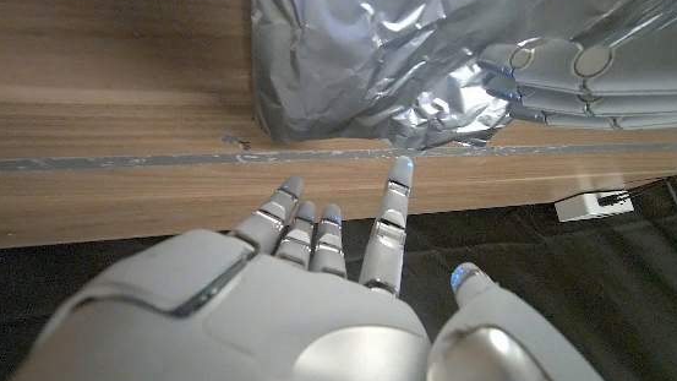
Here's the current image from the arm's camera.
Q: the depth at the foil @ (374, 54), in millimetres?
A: about 136 millimetres
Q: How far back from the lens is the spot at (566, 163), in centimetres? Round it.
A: about 38 centimetres
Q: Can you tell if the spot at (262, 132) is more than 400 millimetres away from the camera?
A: no
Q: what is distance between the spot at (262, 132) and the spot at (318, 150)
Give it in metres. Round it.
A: about 0.05 metres
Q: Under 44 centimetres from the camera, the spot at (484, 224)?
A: no
